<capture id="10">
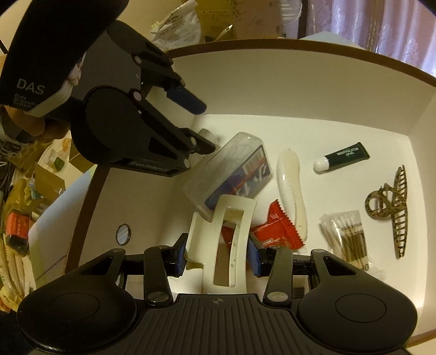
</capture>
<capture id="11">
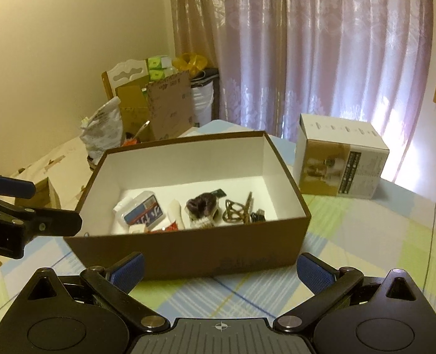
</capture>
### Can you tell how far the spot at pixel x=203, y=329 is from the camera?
5.1 centimeters

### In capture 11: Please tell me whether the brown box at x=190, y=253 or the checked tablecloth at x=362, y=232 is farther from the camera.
the checked tablecloth

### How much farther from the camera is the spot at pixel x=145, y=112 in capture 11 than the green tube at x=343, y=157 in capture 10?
100.0 centimeters

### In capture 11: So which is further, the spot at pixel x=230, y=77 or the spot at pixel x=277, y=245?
the spot at pixel x=230, y=77

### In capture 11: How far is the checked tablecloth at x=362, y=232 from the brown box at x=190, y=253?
31.8 centimeters

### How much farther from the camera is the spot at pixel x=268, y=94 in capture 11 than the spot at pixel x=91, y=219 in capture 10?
127.4 centimeters

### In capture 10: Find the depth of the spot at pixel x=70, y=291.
4.8 centimeters

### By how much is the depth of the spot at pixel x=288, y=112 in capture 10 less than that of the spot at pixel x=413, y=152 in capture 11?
72.1 centimeters

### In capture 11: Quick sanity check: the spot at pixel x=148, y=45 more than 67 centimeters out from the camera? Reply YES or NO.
YES

